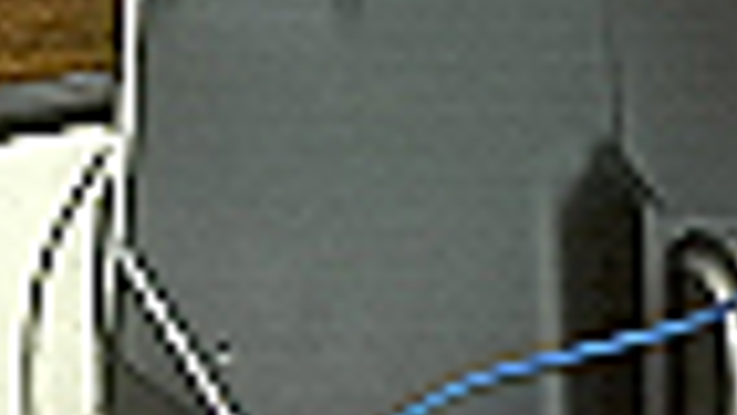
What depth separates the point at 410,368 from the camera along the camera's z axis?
0.41 m

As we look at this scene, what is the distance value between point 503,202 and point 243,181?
0.11 meters

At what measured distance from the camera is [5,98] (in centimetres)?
71.7

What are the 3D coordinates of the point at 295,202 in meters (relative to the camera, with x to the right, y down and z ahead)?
(-0.030, -0.002, 0.423)

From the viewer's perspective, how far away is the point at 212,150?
426 mm

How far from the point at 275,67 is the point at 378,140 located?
0.184 ft

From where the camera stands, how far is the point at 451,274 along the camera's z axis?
41.8 centimetres

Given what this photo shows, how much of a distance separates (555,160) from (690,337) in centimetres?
11.1

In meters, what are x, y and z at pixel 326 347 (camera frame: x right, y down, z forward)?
(-0.016, 0.060, 0.406)

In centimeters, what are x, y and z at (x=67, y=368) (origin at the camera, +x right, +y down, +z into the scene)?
(-20.6, 11.3, 69.9)

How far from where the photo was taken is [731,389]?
0.34 m

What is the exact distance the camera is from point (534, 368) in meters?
0.39

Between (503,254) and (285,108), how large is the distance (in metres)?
0.12

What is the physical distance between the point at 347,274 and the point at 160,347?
0.08 m

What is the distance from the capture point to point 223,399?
1.299 feet

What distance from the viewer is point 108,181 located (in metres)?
0.42

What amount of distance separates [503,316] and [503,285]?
14 mm

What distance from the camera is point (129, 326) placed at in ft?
1.32
